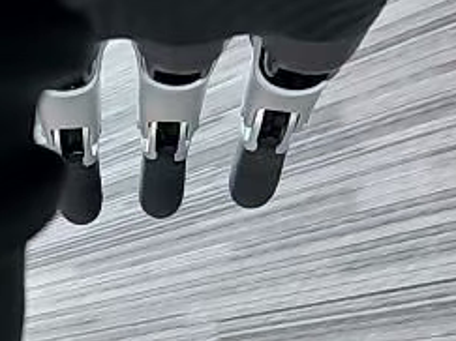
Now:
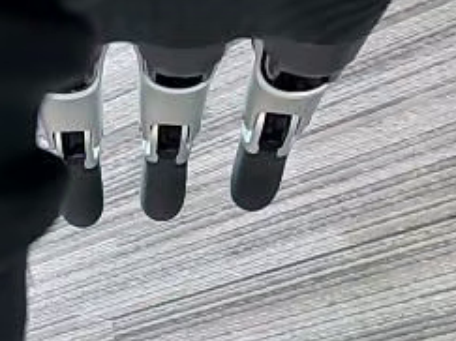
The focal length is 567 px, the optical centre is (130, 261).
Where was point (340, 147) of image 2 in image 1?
out of view
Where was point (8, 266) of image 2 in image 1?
on the gripper
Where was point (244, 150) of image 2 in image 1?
on the gripper
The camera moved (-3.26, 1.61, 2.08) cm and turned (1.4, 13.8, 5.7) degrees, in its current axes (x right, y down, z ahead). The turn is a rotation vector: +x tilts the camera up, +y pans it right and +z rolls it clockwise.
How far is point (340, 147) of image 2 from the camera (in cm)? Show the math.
Match in image 1: out of view, so can't triangulate
Depth by eye: about 61.1 cm
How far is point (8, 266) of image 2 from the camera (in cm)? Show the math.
Match in image 1: it moves with the camera, so can't triangulate
Depth by eye: about 6.2 cm
